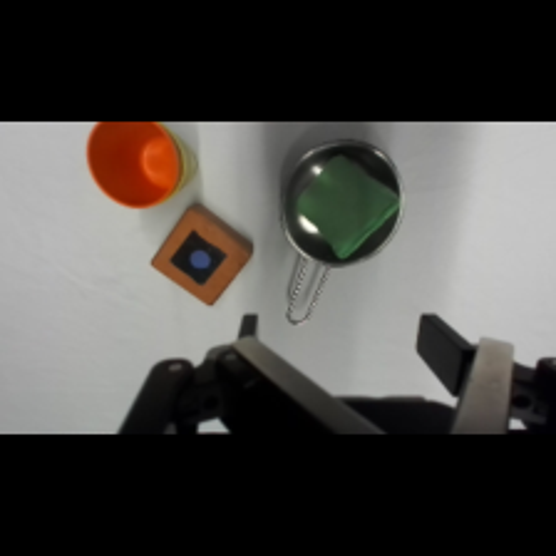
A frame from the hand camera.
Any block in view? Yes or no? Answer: Yes.
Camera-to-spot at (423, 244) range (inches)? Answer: 15.3 inches.
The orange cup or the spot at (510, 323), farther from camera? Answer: The spot at (510, 323).
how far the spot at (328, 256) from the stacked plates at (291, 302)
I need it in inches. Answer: I'd need a view that shows the stacked plates, and this one doesn't.
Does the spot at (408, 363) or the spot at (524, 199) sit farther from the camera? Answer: The spot at (408, 363).
